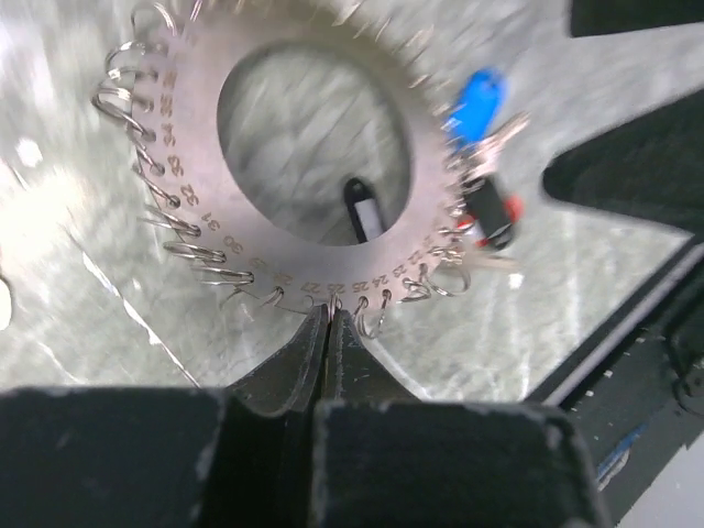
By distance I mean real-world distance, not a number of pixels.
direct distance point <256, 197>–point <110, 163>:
59 mm
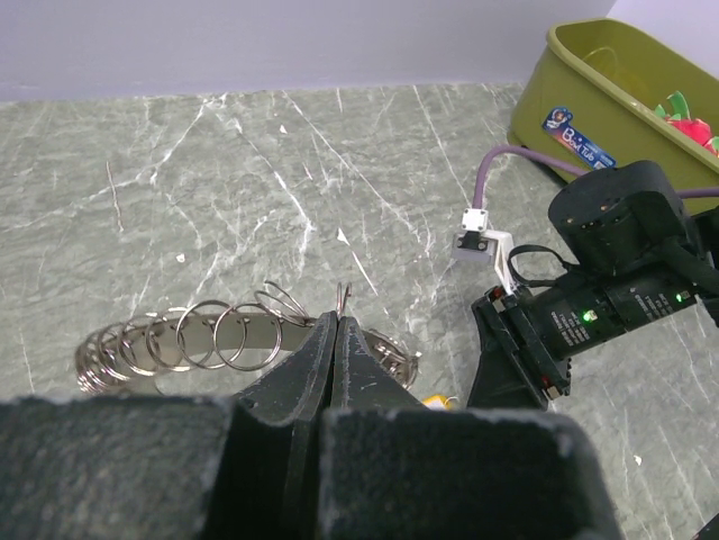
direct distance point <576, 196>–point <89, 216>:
447 mm
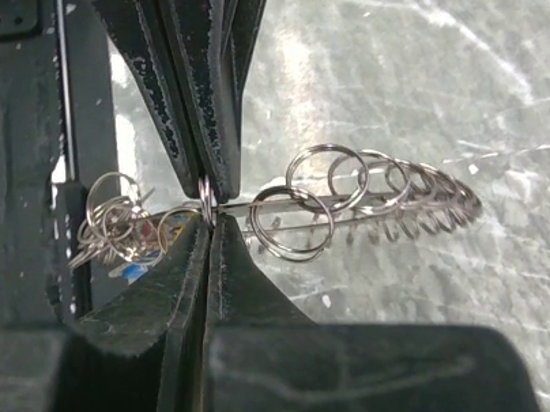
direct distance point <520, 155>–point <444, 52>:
95 mm
